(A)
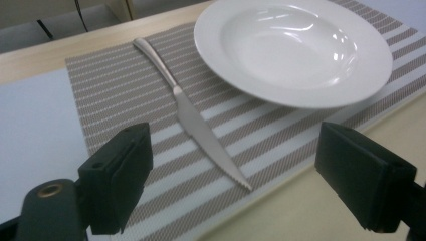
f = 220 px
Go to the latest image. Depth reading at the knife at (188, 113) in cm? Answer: 21.3
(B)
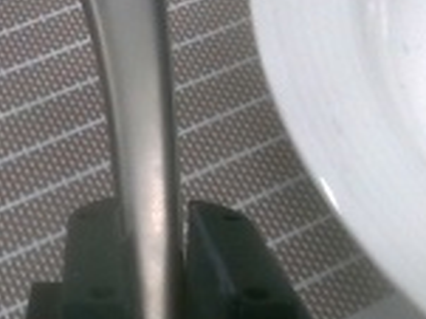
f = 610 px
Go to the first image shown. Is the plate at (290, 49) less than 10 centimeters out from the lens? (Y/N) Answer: N
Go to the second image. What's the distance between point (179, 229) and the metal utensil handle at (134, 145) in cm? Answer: 1.5
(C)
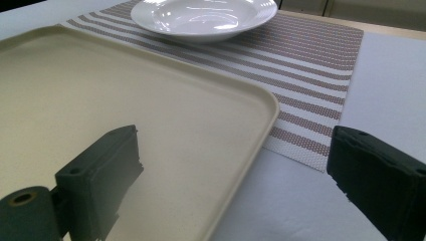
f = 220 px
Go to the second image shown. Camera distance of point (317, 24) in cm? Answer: 15.6
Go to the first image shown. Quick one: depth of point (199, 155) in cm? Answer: 19.2
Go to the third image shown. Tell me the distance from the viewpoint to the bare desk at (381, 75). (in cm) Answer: 23.7
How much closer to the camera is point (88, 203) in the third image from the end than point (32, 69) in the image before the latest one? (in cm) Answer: 10.6
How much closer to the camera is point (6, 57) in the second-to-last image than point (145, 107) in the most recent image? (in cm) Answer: 3.7
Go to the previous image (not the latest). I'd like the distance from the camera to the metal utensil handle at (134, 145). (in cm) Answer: 9.6
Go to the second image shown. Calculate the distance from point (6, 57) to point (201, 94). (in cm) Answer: 5.6
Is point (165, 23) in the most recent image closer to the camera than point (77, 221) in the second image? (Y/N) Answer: N
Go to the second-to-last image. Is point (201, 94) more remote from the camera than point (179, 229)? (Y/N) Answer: Y
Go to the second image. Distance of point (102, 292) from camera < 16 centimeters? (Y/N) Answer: Y
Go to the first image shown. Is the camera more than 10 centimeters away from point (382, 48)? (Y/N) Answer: Y
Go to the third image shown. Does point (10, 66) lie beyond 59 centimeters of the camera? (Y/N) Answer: N
